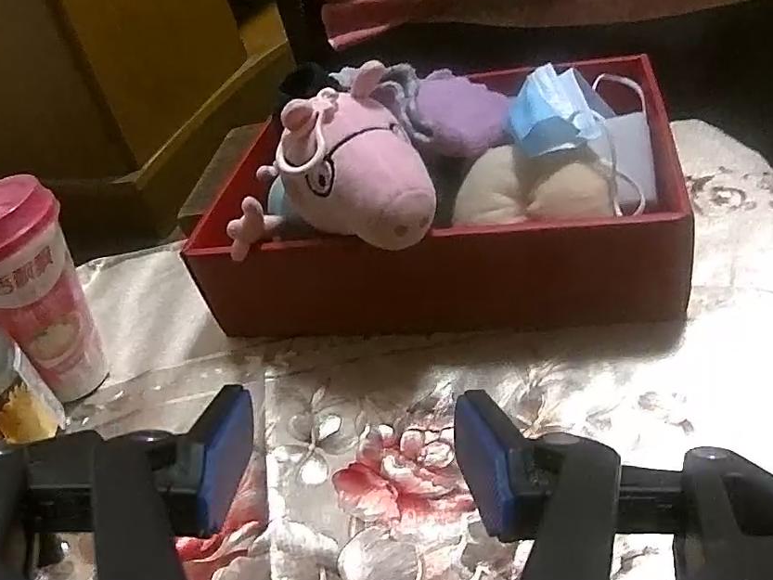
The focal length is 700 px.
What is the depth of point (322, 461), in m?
0.332
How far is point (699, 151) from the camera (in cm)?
44.1
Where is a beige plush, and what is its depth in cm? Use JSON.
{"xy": [508, 187], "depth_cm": 35.3}
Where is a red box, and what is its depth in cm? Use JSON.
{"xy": [595, 271], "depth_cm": 32.7}
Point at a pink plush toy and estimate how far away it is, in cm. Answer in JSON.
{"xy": [353, 174], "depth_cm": 32.1}
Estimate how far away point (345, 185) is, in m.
0.323
